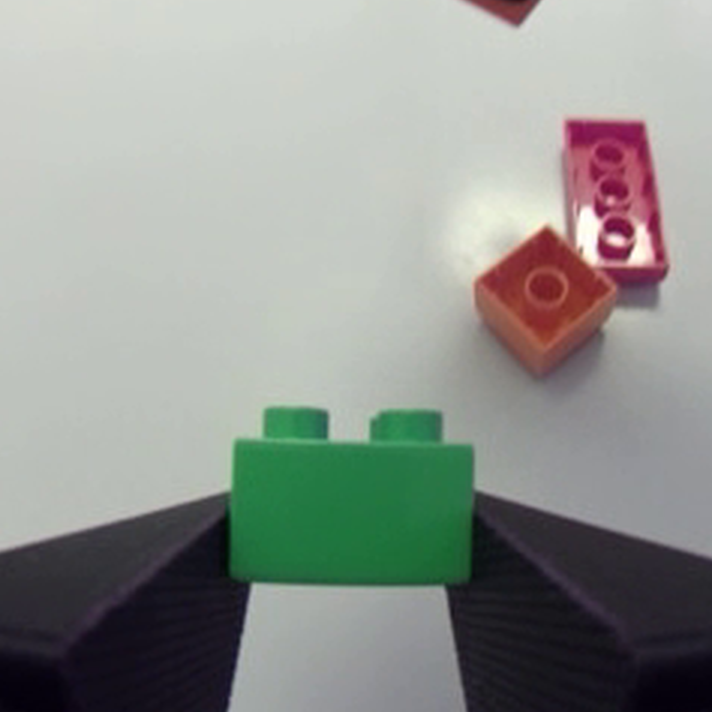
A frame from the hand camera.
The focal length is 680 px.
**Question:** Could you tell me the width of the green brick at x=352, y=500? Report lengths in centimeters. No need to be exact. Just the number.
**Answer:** 2

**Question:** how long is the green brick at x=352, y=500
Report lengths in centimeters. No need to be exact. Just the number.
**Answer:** 4

